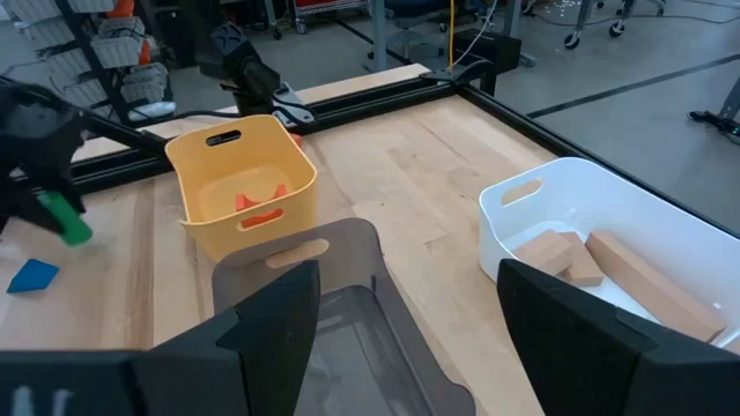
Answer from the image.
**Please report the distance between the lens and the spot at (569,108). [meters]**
~2.360 m

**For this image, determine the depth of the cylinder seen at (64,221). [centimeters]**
~40.5 cm

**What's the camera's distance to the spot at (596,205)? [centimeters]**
~37.8 cm

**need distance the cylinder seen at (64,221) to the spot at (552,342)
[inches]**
~19.5 in

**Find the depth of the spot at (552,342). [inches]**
~3.1 in

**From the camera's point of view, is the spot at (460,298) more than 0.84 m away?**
No

